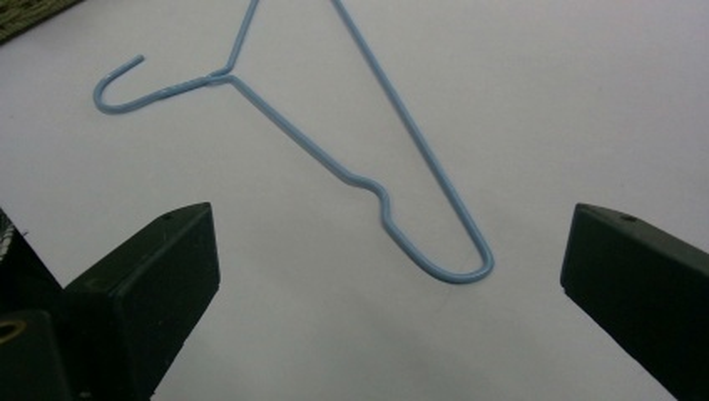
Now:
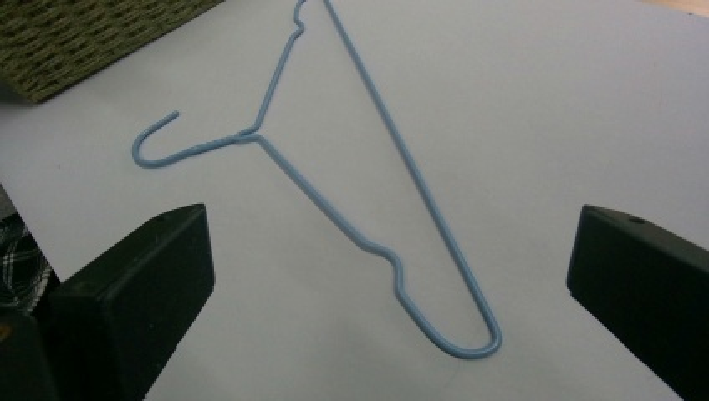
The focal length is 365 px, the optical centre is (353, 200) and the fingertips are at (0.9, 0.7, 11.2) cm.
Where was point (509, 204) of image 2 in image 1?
[498, 133]
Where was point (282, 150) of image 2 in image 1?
[258, 89]
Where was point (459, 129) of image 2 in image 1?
[444, 64]
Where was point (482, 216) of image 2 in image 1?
[471, 146]
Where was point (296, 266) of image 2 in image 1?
[278, 203]
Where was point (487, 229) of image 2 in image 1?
[476, 158]
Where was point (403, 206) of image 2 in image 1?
[388, 139]
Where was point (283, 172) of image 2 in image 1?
[260, 112]
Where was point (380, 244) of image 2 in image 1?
[365, 177]
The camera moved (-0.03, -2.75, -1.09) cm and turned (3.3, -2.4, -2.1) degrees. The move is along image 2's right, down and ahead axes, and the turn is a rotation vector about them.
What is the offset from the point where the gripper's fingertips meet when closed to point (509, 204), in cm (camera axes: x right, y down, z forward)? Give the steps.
In image 1: (498, 133)
Lens distortion: small
Corrected for the turn = (498, 133) rotated by (-3.3, 2.4, 2.1) degrees = (517, 159)
Disparity in y = 159 - 204 = -45 px
Pixels from centre = 159 - 200 = -41 px
Depth = (focal length * move down - pixels from centre * move ahead) / disparity = (365 * (-2.75) - (-41) * (-1.09)) / (-45) = (-1003.75 - 44.69) / (-45) = -1048.44 / (-45) = 23.3 cm
Right of the camera = (x - centre x) * depth / focal length = (509 - 353) * 23.3 / 365 = 10.0 cm
Down from the camera = (y - centre y) * depth / focal length = (204 - 200) * 23.3 / 365 = 0.3 cm
From the fingertips = (right, down, depth) - fingertips = (10.0, 0.3, 23.3) - (0.9, 0.7, 11.2) = (9.1, -0.4, 12.1) cm
Between the fingers? no
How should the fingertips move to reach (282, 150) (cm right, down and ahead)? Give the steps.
In image 1: (258, 89)
Lens distortion: small
Corrected for the turn = (258, 89) rotated by (-3.3, 2.4, 2.1) degrees = (279, 110)
Disparity in y = 110 - 150 = -40 px
Pixels from centre = 110 - 200 = -90 px
Depth = (focal length * move down - pixels from centre * move ahead) / disparity = (365 * (-2.75) - (-90) * (-1.09)) / (-40) = (-1003.75 - 98.1) / (-40) = -1101.85 / (-40) = 27.5 cm
Right of the camera = (x - centre x) * depth / focal length = (282 - 353) * 27.5 / 365 = -5.3 cm
Down from the camera = (y - centre y) * depth / focal length = (150 - 200) * 27.5 / 365 = -3.8 cm
From the fingertips = (right, down, depth) - fingertips = (-5.3, -3.8, 27.5) - (0.9, 0.7, 11.2) = (-6.2, -4.5, 16.3) cm
Between the fingers? no
